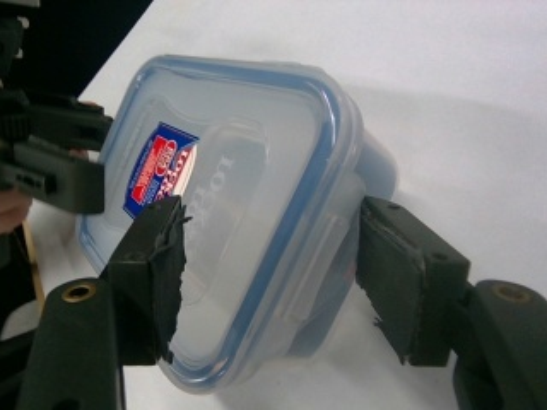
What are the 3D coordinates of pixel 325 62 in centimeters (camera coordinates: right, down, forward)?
(2.7, -7.4, 19.6)

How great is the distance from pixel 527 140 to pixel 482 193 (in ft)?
0.071

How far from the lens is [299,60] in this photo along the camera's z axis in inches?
8.22

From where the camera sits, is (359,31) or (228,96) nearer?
(228,96)

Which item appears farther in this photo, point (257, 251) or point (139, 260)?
point (257, 251)

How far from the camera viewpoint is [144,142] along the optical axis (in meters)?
0.157

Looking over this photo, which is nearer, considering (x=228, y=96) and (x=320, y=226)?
(x=320, y=226)

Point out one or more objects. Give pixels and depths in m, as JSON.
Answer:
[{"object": "container", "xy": [236, 212], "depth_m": 0.092}]

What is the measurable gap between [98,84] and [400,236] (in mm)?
392

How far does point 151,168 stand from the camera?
149 millimetres

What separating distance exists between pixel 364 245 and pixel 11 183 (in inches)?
5.72

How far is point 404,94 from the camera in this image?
16.1 centimetres

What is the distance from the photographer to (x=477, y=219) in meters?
0.123

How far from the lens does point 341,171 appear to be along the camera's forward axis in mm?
83

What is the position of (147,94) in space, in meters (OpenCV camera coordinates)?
(-0.056, -0.049, 0.161)

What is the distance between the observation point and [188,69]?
0.146 metres

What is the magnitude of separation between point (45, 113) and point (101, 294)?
18.2 cm

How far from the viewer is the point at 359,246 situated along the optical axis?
98 mm
